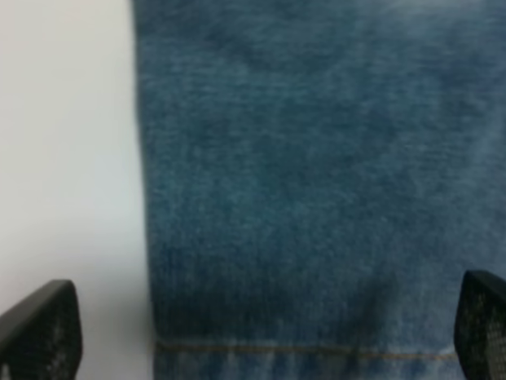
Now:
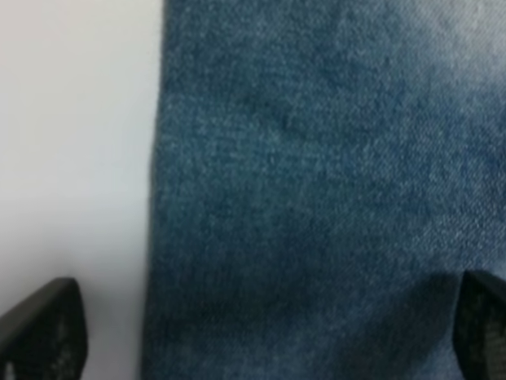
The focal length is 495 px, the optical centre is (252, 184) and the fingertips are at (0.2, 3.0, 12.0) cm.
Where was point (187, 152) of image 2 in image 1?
[165, 89]
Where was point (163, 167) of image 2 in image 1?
[146, 105]
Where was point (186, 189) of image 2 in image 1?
[169, 122]
